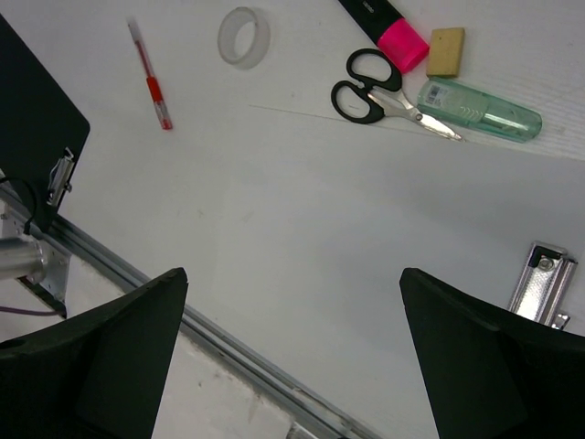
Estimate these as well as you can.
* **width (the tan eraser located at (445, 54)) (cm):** 2
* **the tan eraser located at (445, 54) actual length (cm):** 3
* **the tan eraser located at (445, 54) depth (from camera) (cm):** 26
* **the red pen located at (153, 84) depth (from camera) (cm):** 42
